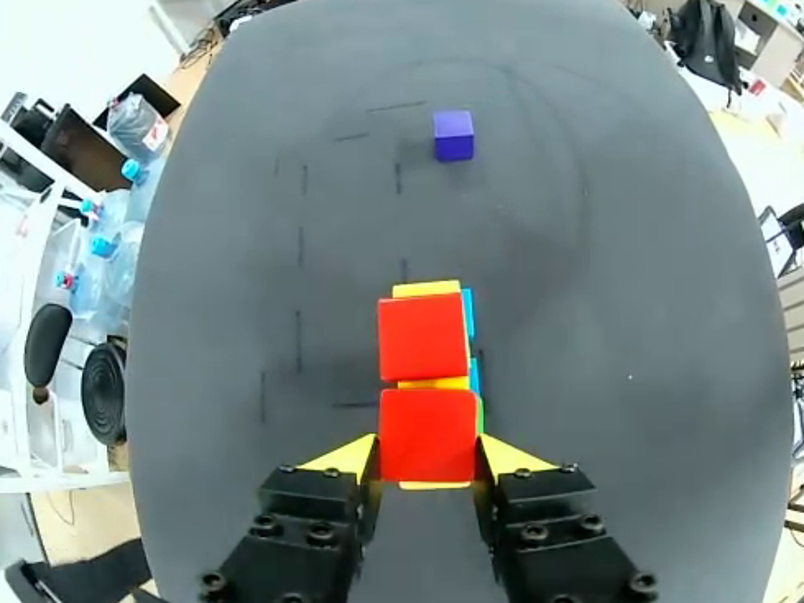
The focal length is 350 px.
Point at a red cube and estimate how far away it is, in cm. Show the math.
Pixel: (426, 429)
Opposite edges: (380, 435), (477, 437)
Size in pixels = √((477 - 380)² + (437 - 435)²) = 97 px
Real size ≈ 3.1 cm
Distance = focal length · real size / size in pixels = 350 · 3.1 / 97 = 11.2 cm
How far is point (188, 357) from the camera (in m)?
0.251
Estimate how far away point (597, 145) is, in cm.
26.8
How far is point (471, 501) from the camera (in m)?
0.208
